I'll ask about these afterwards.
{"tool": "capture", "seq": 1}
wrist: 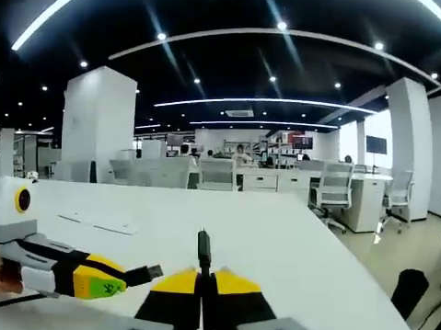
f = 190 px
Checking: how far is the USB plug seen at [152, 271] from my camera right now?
148 millimetres
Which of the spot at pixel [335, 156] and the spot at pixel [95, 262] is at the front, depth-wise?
The spot at pixel [95, 262]
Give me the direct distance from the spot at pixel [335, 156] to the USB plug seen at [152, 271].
6392 millimetres
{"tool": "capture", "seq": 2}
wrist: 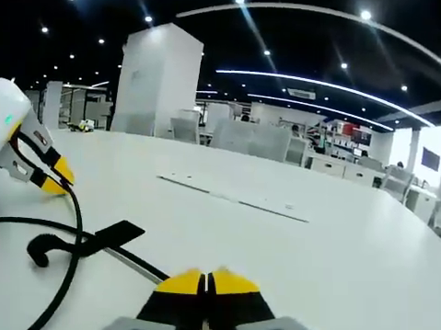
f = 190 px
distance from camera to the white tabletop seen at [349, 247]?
206 millimetres
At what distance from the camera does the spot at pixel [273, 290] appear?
132 millimetres
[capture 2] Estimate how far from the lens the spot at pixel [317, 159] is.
1991 millimetres
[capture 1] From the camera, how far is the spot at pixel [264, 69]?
3776 millimetres
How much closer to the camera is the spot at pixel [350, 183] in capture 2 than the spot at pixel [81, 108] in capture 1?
1899 millimetres
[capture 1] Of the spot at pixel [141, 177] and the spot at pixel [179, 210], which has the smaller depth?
The spot at pixel [179, 210]
